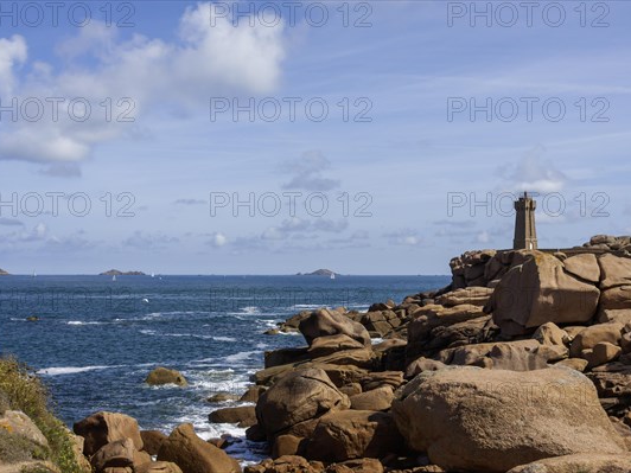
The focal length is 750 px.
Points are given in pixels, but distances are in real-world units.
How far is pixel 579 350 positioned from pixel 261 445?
36.9ft

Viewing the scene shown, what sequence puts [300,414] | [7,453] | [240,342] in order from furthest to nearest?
1. [240,342]
2. [300,414]
3. [7,453]

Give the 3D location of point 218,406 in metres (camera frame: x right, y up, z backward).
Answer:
(-4.45, -7.81, -34.54)

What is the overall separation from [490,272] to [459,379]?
3037cm

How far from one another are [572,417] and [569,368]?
9.55 feet

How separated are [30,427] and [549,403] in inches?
474

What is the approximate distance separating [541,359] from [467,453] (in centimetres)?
602

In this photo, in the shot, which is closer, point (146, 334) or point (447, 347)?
point (447, 347)

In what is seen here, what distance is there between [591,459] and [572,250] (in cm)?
3524

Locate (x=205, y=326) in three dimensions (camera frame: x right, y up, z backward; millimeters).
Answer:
(-11637, -9571, -79611)

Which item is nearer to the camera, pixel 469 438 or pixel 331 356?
pixel 469 438

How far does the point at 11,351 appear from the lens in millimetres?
57054

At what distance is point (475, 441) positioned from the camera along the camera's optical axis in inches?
726

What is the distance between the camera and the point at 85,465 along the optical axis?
19179mm

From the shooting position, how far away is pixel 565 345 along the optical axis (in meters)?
25.4

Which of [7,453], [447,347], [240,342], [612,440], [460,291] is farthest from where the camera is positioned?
[240,342]

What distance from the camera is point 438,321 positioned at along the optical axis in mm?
32894

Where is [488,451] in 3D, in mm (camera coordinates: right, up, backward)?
(4222, -5253, -18254)

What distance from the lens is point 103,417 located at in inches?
925

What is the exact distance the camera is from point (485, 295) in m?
35.7

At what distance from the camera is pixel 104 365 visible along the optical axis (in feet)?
164

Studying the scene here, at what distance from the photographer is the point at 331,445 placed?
71.5 ft
